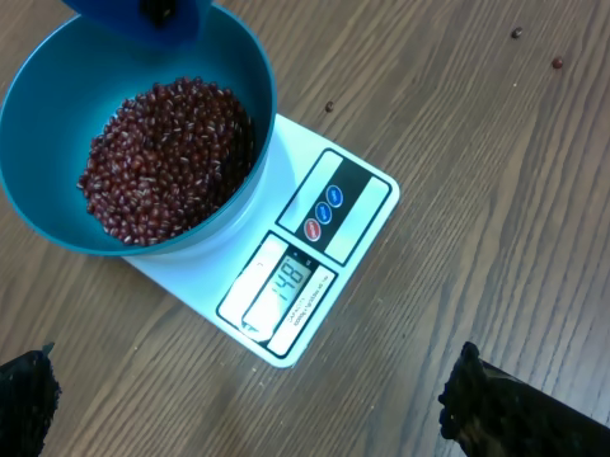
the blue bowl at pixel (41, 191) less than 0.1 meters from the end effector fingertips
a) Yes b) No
b
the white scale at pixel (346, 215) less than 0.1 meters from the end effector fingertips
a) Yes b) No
b
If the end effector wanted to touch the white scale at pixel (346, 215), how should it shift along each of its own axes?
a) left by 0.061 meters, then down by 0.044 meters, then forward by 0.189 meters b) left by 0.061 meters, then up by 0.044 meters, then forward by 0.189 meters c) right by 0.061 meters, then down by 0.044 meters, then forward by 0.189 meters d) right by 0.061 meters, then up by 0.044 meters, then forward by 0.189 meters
c
